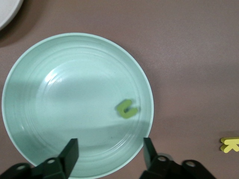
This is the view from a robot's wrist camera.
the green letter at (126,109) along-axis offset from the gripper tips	4.8 centimeters
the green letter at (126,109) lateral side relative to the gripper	right
